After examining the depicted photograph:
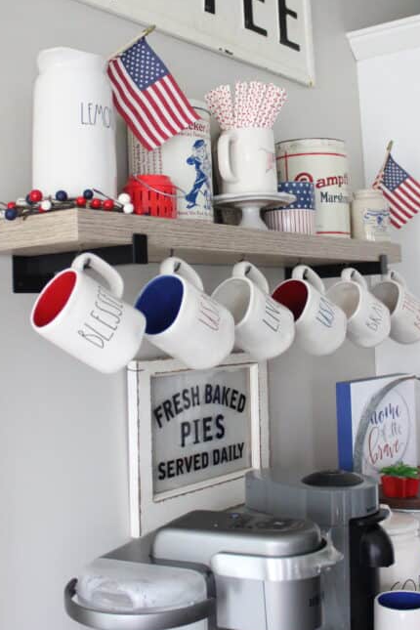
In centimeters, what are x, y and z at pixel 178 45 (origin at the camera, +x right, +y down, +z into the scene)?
(-5, -43, 135)

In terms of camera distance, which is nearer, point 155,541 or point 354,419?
point 155,541

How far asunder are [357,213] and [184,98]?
0.56 metres

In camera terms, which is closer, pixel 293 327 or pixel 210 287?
pixel 293 327

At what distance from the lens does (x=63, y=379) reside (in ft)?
3.74

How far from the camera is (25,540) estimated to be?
1085 millimetres

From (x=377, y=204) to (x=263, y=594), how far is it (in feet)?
2.66

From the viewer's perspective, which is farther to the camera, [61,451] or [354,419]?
[354,419]

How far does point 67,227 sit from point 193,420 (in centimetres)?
49

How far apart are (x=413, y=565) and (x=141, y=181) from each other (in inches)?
27.7

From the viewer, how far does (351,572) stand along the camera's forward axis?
3.88 feet

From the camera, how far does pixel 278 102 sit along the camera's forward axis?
1272 millimetres

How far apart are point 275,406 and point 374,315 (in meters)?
0.25

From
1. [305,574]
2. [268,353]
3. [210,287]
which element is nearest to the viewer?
[305,574]

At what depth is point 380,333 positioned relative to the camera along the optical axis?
145cm

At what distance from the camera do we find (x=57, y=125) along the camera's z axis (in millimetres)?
1006

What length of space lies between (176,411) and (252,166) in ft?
1.24

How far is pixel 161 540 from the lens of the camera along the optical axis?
1051mm

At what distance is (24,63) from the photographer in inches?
43.4

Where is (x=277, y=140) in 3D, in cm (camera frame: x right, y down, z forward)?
(13, -32, 159)

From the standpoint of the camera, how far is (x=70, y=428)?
1.15m

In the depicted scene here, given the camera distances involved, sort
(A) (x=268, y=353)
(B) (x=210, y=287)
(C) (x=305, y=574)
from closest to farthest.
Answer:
(C) (x=305, y=574) < (A) (x=268, y=353) < (B) (x=210, y=287)

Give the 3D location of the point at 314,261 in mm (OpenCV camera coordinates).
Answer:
(178, -92, 1489)
